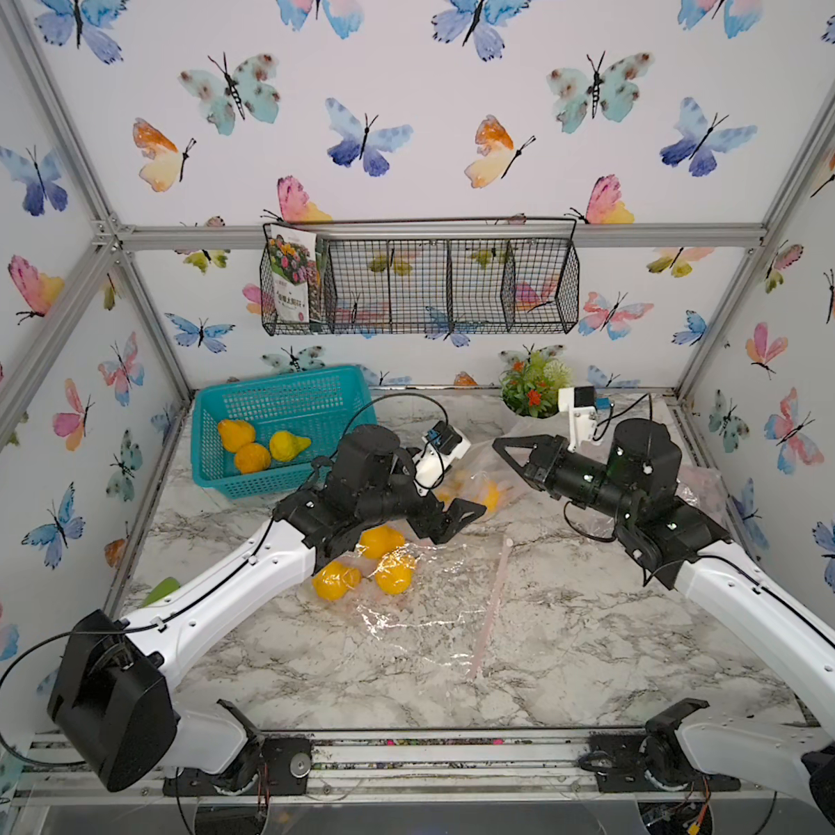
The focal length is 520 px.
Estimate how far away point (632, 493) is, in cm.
57.8
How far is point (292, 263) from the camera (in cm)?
90.4
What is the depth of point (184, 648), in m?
0.436
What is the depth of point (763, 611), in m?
0.476
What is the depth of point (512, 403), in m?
1.057
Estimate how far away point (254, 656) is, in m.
0.856
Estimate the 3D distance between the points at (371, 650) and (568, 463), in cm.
46.4
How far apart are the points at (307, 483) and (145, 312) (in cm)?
67.3
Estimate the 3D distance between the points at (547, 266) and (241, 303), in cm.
61.2
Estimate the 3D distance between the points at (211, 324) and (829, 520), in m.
1.194
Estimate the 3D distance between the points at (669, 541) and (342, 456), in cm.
35.5
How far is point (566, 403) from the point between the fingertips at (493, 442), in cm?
10.8
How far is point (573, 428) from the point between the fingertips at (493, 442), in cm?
10.9
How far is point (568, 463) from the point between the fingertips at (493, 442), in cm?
11.3
